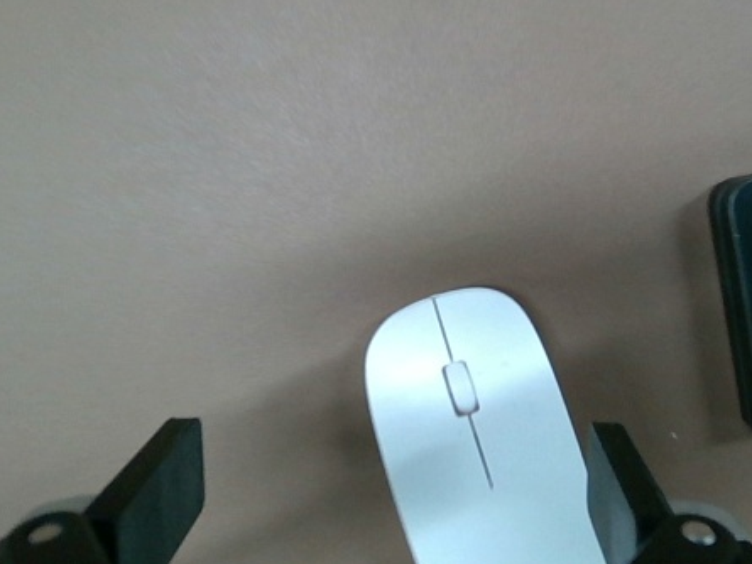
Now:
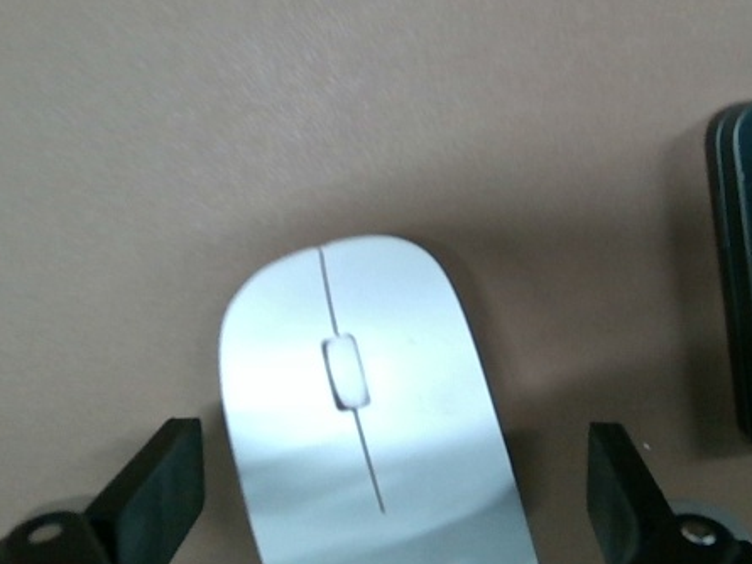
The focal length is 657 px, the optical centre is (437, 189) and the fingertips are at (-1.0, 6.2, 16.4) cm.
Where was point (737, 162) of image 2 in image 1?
[733, 225]
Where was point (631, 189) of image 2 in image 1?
[650, 240]
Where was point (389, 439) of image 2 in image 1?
[494, 435]
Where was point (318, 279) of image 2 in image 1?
[435, 321]
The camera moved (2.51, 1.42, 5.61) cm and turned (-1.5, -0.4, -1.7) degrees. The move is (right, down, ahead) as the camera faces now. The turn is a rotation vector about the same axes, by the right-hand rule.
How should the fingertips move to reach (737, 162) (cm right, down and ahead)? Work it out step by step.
Match in image 1: (733, 225)
Lens distortion: small
Without the rotation = (733, 225) rotated by (1.5, 0.4, 1.7) degrees = (737, 217)
Disparity in y = 217 − 162 = 55 px
Pixels from centre = 217 − 189 = 28 px
Depth = (focal length × move down − pixels from centre × move ahead) / disparity = (657 × 1.42 − 28 × 5.61) / 55 = (932.94 − 157.08) / 55 = 775.86 / 55 = 14.1 cm
Right of the camera = (x − centre x) × depth / focal length = (737 − 437) × 14.1 / 657 = 6.4 cm
Down from the camera = (y − centre y) × depth / focal length = (162 − 189) × 14.1 / 657 = -0.6 cm
From the fingertips = (right, down, depth) − fingertips = (6.4, -0.6, 14.1) − (-1.0, 6.2, 16.4) = (7.4, -6.8, -2.3) cm
If I closed now, would that point be between the fingertips? no
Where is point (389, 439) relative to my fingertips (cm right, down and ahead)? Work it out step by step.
Match in image 1: (494, 435)
Lens distortion: small
Without the rotation = (494, 435) rotated by (1.5, 0.4, 1.7) degrees = (491, 417)
Disparity in x = 491 − 389 = 102 px
Pixels from centre = 491 − 437 = 54 px
Depth = (focal length × move right − pixels from centre × move ahead) / disparity = (657 × 2.51 − 54 × 5.61) / 102 = (1649.07 − 302.94) / 102 = 1346.13 / 102 = 13.2 cm
Right of the camera = (x − centre x) × depth / focal length = (389 − 437) × 13.2 / 657 = -1.0 cm
Down from the camera = (y − centre y) × depth / focal length = (439 − 189) × 13.2 / 657 = 5.0 cm
From the fingertips = (right, down, depth) − fingertips = (-1.0, 5.0, 13.2) − (-1.0, 6.2, 16.4) = (0.0, -1.2, -3.2) cm
If I closed now, would that point be between the fingertips? maybe
